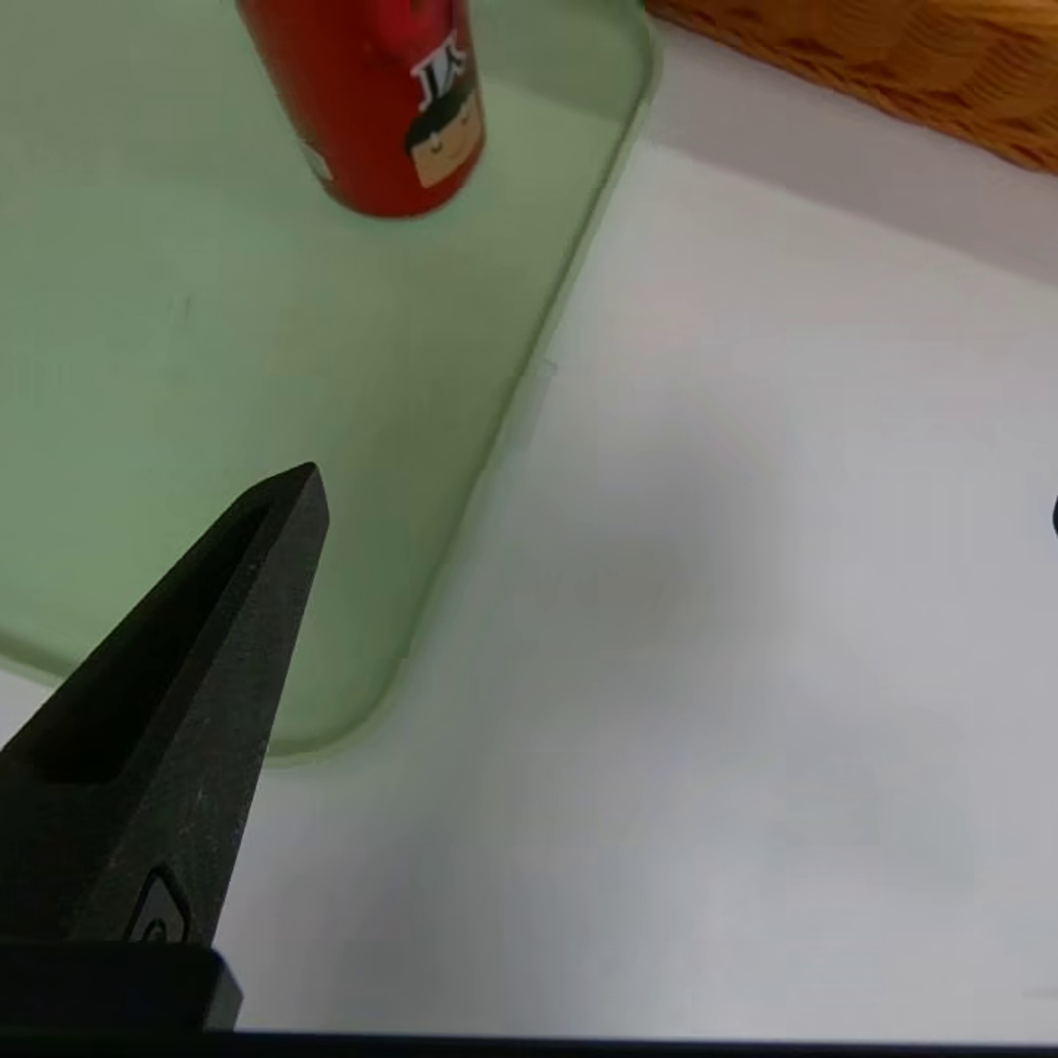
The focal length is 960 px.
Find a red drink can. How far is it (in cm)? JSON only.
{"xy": [372, 68], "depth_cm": 23.9}
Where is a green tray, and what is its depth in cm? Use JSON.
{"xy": [33, 310], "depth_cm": 28.8}
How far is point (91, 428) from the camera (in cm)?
28.0
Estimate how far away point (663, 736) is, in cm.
26.9
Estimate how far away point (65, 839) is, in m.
0.066
